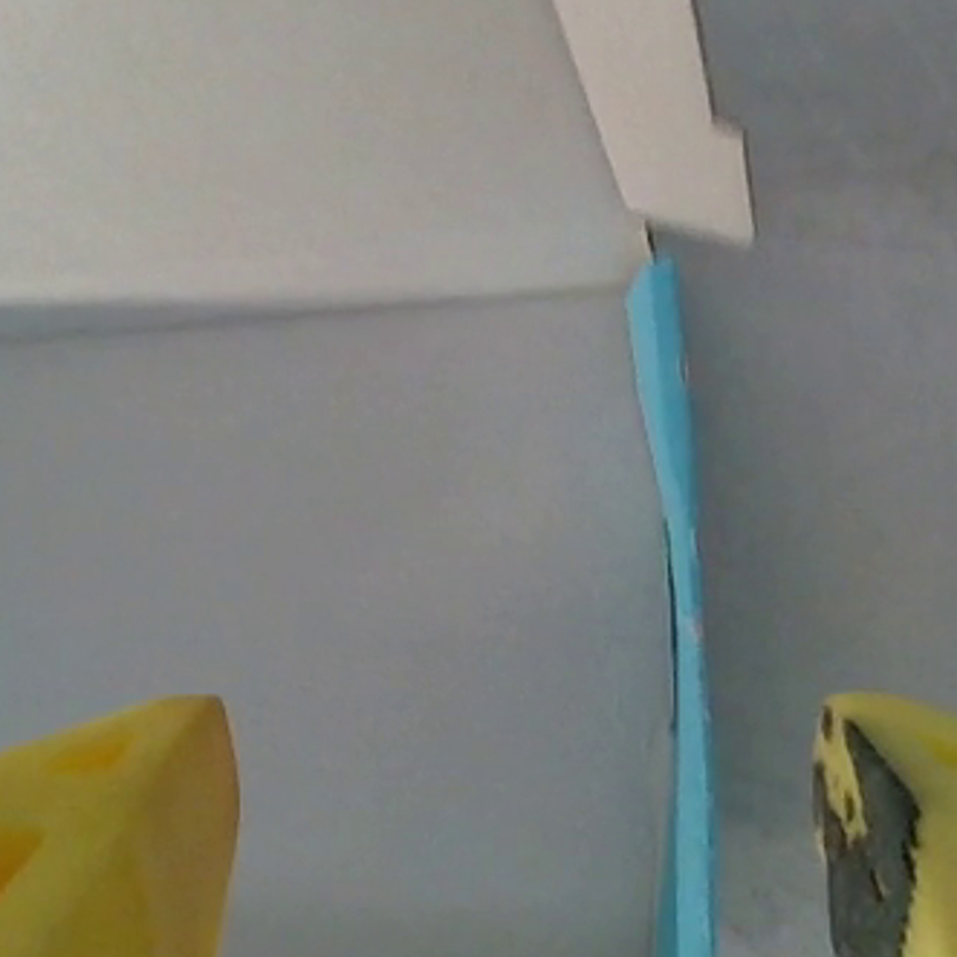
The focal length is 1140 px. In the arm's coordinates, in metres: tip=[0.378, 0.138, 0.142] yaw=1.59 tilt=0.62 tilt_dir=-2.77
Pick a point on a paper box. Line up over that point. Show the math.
Paper box: at (154, 41)
Spot straight below the gripper: (678, 589)
Error right in the picture ≈ -0.056 m
Error up in the picture ≈ 0.079 m
Picture right, in the arm's axes = (cos(yaw), sin(yaw)) = (cos(1.59), sin(1.59)) = (-0.019, 1.000)
Picture up, in the arm's axes = (-sin(yaw), cos(yaw)) = (-1.000, -0.019)
Move = error right × picture right + error up × picture up = -0.056 × (-0.019, 1.000) + 0.079 × (-1.000, -0.019) = (-0.078, -0.058) m
New position = tip + move = (0.378, 0.138) + (-0.078, -0.058) = (0.300, 0.080) m
Length of the move = √((-0.078)² + (-0.058)²) = 0.097 m
Already lined up (within 0.02 m)? 0.097 ≥ 0.02, so no
